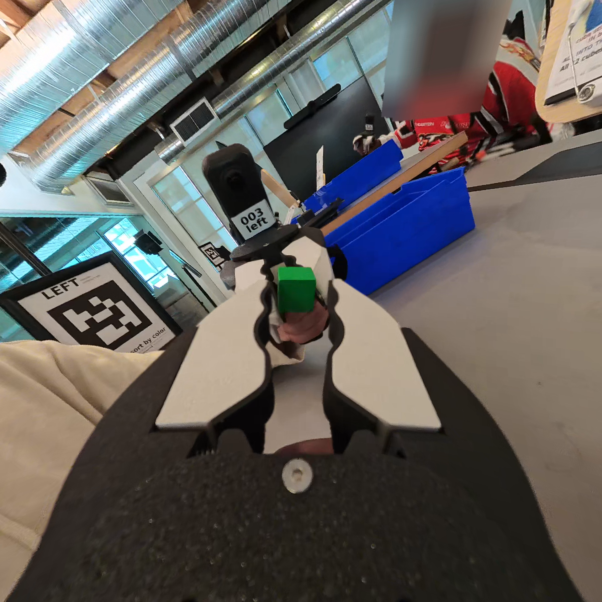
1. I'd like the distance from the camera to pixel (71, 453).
0.3 m
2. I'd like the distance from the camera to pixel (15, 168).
2.7 m
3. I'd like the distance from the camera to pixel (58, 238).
3.6 m
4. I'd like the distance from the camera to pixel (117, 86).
2.6 m
